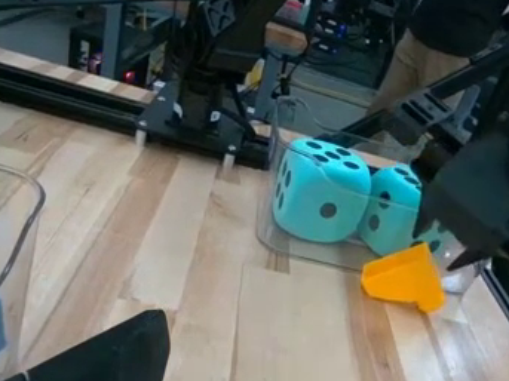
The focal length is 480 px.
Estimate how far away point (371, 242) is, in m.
0.489
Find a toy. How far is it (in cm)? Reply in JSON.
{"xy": [322, 186], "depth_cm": 45.3}
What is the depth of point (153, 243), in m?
0.416
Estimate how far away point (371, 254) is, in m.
0.495
